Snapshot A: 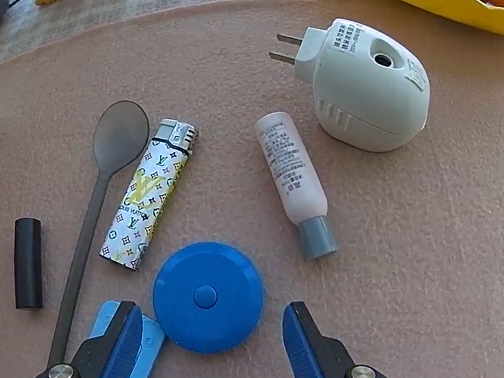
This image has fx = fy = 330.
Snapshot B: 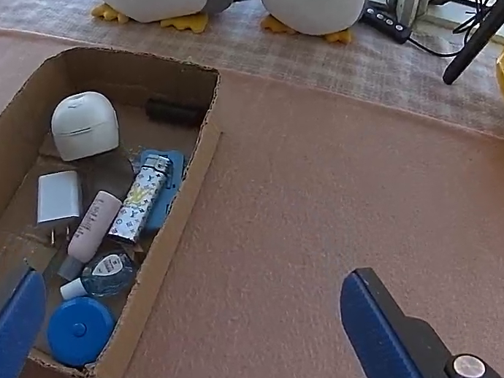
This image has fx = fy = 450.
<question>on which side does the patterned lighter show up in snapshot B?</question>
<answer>left</answer>
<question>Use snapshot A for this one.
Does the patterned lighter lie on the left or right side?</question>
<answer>left</answer>
